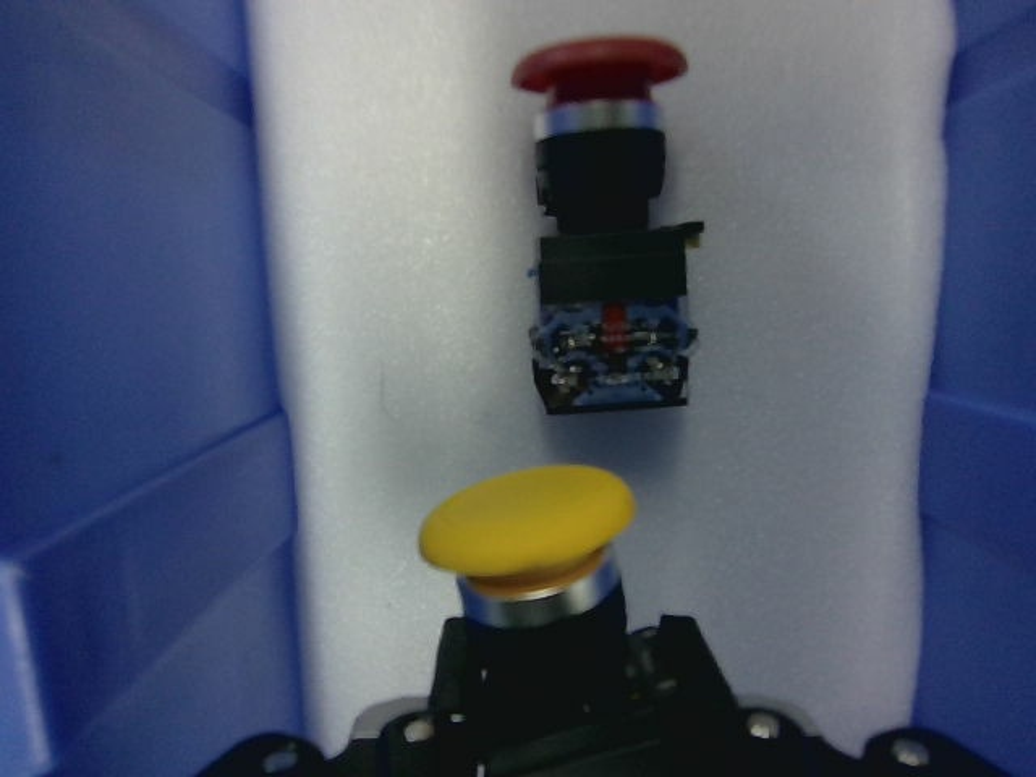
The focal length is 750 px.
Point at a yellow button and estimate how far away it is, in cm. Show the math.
Position in the image: (526, 522)
Opposite edges: (420, 536), (635, 507)
Apparent span = sqrt((635 - 420)**2 + (536 - 507)**2) = 217 px
Physical span ~ 4.4 cm
Depth = focal length * physical span / apparent span = 750 * 4.4 / 217 = 15.2 cm
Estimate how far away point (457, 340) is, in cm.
19.7
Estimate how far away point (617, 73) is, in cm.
15.6
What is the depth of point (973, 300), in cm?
18.0
